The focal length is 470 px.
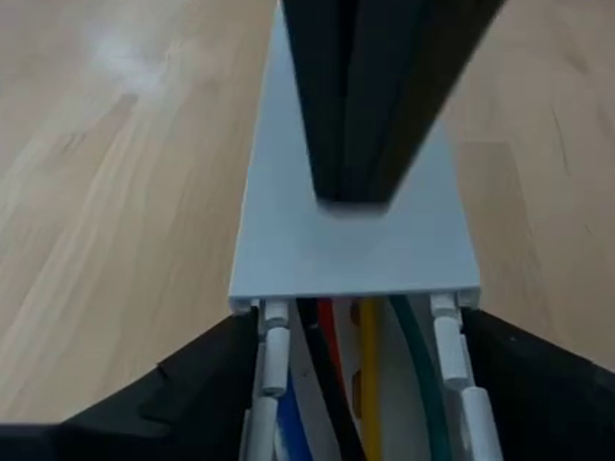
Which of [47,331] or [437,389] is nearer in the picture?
[437,389]

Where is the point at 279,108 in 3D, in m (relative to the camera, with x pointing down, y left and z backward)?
(-0.034, 0.008, -0.131)

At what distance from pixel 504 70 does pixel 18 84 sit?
9.73 inches

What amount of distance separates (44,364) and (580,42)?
26.3cm

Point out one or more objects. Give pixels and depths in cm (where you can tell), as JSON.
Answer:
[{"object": "cables", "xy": [340, 415]}, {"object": "flat white lid", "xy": [353, 250], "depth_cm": 9.9}]

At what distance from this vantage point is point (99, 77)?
250mm

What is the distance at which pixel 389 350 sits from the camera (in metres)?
0.13

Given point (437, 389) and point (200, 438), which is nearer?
point (200, 438)

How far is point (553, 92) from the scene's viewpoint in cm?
20.3

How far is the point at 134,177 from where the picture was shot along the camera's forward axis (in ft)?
0.64

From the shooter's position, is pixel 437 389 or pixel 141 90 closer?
pixel 437 389

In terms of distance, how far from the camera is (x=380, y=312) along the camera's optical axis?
0.440ft

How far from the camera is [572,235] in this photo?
152 millimetres

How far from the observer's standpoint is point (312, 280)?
95 mm

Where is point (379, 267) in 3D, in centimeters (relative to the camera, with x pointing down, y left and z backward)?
(0.8, -1.5, -9.6)

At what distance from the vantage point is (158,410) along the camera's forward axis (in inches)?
2.37

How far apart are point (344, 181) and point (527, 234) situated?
101 mm

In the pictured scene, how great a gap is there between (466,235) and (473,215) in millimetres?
66
